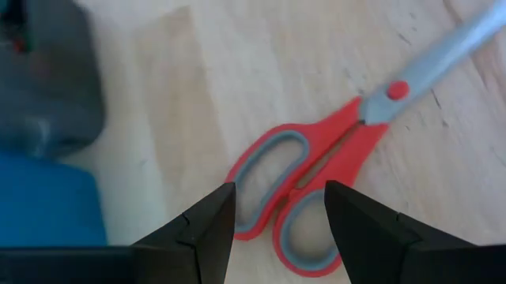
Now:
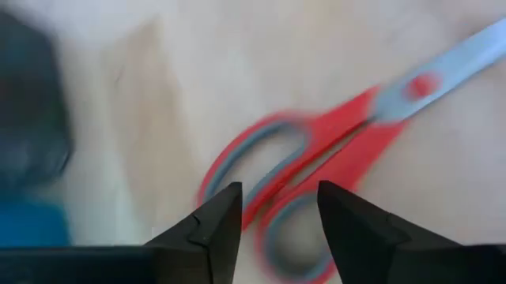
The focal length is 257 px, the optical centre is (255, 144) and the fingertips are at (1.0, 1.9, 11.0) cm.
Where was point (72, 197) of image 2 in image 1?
[104, 166]
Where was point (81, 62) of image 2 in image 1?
[115, 39]
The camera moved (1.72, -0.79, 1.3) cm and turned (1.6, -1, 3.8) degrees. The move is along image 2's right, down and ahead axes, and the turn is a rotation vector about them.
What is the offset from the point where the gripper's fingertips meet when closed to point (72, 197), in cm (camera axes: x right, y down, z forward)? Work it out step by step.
Same point in image 1: (104, 166)
Lens distortion: small
Without the rotation = (104, 166) rotated by (-1.6, 1, -3.8) degrees = (111, 183)
Parallax in x = 111 - 72 = 39 px
Pixels from centre = 111 - 255 = -144 px
Depth = (focal length × move right - pixels from centre × move ahead) / parallax = (257 × 1.72 - (-144) × 1.3) / 39 = (442.04 - (-187.2)) / 39 = 629.24 / 39 = 16.1 cm
Right of the camera ≈ -11.6 cm
Down from the camera ≈ 3.4 cm
From the fingertips = (right, down, depth) - fingertips = (-11.6, 3.4, 16.1) - (1.0, 1.9, 11.0) = (-12.6, 1.5, 5.1) cm
Between the fingers? no
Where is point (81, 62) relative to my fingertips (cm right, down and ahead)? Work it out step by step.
Same point in image 1: (115, 39)
Lens distortion: small
Without the rotation = (115, 39) rotated by (-1.6, 1, -3.8) degrees = (116, 57)
Parallax in x = 116 - 81 = 35 px
Pixels from centre = 116 - 255 = -139 px
Depth = (focal length × move right - pixels from centre × move ahead) / parallax = (257 × 1.72 - (-139) × 1.3) / 35 = (442.04 - (-180.7)) / 35 = 622.74 / 35 = 17.8 cm
Right of the camera ≈ -12.2 cm
Down from the camera ≈ -5.8 cm
From the fingertips = (right, down, depth) - fingertips = (-12.2, -5.8, 17.8) - (1.0, 1.9, 11.0) = (-13.2, -7.7, 6.8) cm
Between the fingers? no
